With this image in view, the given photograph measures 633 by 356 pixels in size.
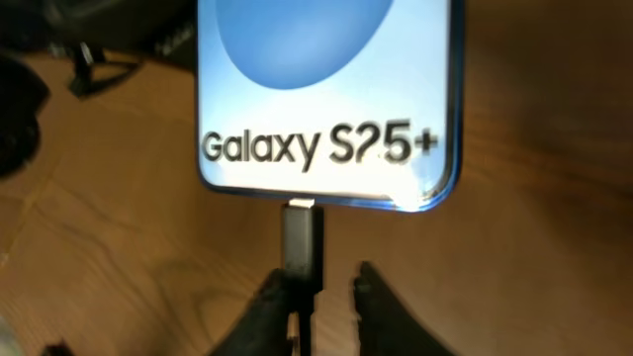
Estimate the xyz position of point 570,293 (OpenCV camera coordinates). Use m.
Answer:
(0.177, 0.080, 0.218)

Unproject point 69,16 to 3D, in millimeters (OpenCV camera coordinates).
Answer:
(-74, -49, 97)

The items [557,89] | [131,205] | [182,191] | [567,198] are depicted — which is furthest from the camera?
[131,205]

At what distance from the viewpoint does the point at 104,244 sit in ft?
1.666

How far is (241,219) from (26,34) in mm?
274

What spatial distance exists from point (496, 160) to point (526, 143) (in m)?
0.026

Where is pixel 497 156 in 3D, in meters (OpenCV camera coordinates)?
(0.155, -0.017, 0.270)

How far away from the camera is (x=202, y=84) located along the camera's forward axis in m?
0.095

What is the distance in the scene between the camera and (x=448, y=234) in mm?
268

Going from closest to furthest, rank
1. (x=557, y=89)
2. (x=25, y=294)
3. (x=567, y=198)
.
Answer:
(x=567, y=198) < (x=557, y=89) < (x=25, y=294)

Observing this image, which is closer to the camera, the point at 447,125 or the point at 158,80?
the point at 447,125

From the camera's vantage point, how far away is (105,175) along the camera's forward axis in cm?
57.9

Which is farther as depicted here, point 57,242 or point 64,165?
point 64,165

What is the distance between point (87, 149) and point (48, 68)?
8.18 inches

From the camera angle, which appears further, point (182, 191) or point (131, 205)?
point (131, 205)

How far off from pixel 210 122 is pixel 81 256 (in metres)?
0.580

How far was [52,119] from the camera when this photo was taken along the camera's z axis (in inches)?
31.37

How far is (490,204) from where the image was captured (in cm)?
26.1

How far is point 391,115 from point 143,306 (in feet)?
1.506

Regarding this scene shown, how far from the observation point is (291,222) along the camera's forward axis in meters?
0.086

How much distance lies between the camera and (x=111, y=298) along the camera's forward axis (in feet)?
1.495

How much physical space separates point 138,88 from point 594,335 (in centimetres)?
72.7

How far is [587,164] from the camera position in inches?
9.35
